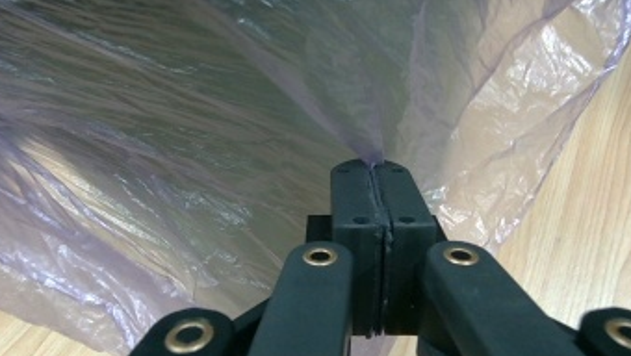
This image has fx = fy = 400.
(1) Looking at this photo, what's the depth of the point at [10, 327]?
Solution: 24.5 centimetres, roughly.
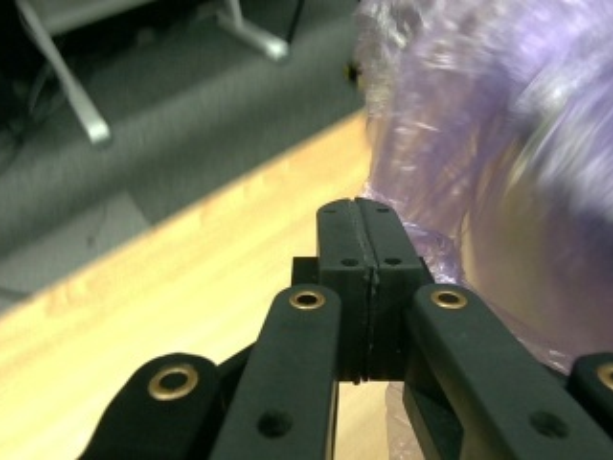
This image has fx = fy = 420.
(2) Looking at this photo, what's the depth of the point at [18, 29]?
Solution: 147.9 centimetres, roughly.
